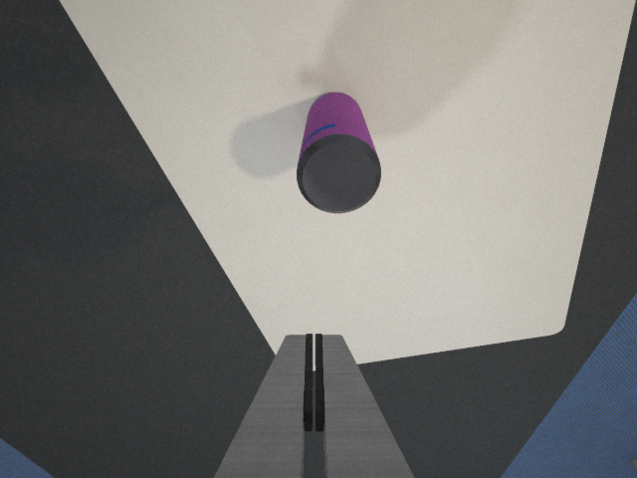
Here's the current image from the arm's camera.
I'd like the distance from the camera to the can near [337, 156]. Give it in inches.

In camera coordinates, the can near [337, 156] has a depth of 7.3 inches.

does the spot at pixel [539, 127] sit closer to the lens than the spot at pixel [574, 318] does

Yes.

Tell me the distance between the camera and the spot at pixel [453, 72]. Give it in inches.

Measured from the camera, the spot at pixel [453, 72] is 10.9 inches away.

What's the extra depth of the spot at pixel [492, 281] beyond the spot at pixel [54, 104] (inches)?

The front-to-back separation from the spot at pixel [54, 104] back to the spot at pixel [492, 281] is 4.5 inches.

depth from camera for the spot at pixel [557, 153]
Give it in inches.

The spot at pixel [557, 153] sits 12.5 inches from the camera.

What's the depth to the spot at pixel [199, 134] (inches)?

The spot at pixel [199, 134] is at a depth of 12.4 inches.

